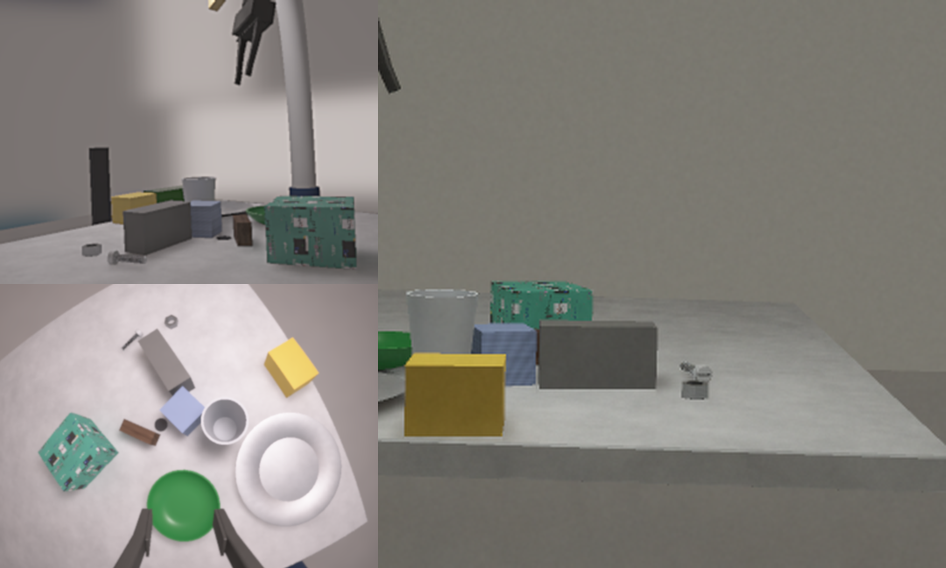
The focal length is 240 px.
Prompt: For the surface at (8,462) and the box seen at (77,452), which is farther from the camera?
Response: Between the box seen at (77,452) and the surface at (8,462), the one that lies farther from the camera is the surface at (8,462).

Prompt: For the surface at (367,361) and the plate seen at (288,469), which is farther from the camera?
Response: Between the plate seen at (288,469) and the surface at (367,361), the one that lies farther from the camera is the surface at (367,361).

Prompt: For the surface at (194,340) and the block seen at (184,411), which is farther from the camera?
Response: Between the block seen at (184,411) and the surface at (194,340), the one that lies farther from the camera is the surface at (194,340).

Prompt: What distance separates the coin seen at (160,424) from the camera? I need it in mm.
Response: From the viewpoint of this photo, the coin seen at (160,424) is 453 mm away.

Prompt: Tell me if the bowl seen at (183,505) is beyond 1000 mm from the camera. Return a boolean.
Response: false

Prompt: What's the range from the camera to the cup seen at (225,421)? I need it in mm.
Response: The image puts the cup seen at (225,421) at a depth of 434 mm.

